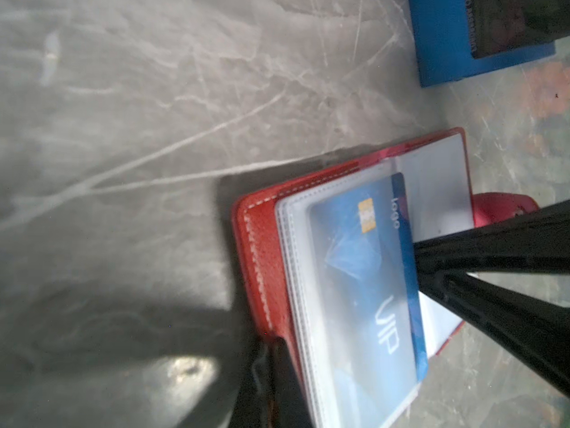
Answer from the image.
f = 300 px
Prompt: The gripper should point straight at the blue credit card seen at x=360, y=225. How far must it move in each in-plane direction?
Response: Right: 0.029 meters; up: 0.026 meters.

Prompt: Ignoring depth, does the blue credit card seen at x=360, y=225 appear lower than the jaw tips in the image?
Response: No.

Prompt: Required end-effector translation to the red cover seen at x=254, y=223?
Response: Left: 0.006 meters; up: 0.040 meters; forward: 0.008 meters.

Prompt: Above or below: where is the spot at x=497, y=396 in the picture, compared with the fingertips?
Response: Below.

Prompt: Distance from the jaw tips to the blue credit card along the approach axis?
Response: 0.026 meters.

